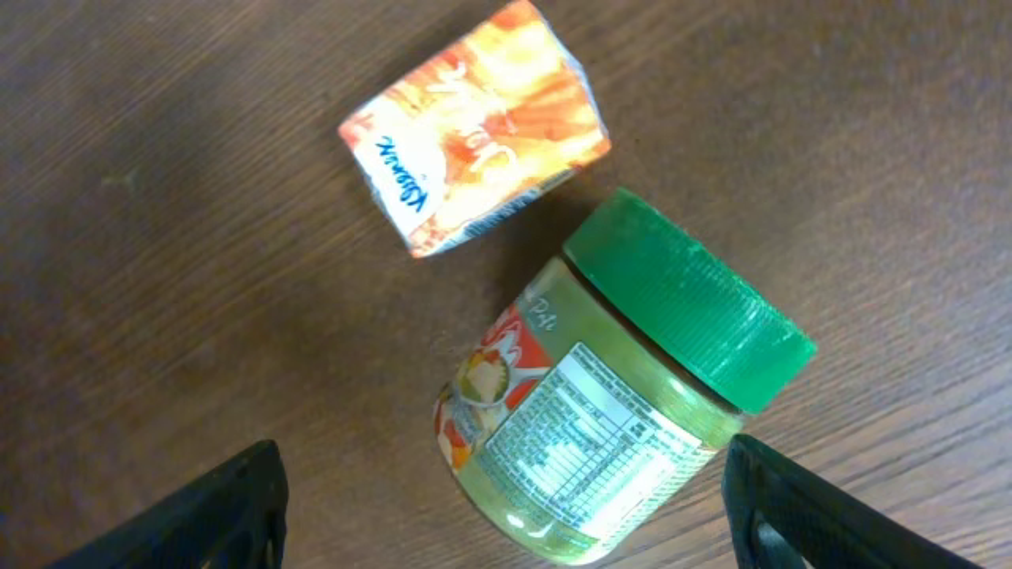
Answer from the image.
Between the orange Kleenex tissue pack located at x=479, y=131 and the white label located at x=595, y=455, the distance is 10 centimeters.
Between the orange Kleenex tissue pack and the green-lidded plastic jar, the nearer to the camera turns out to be the green-lidded plastic jar.
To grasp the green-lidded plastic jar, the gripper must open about 8 centimeters.
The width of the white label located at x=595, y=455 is 4 centimeters.
